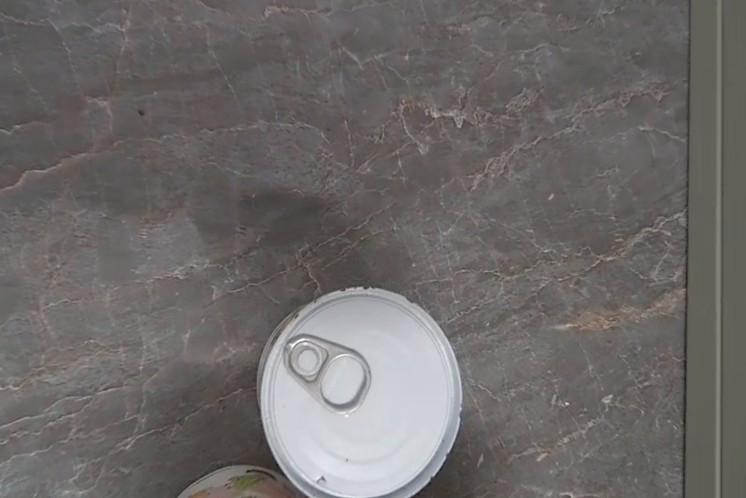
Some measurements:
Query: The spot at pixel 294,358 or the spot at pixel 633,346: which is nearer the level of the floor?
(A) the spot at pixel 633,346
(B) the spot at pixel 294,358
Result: A
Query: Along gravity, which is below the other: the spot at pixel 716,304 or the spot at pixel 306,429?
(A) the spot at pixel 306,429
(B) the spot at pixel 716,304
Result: B
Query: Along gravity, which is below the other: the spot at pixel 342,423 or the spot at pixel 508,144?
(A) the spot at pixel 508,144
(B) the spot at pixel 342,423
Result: A
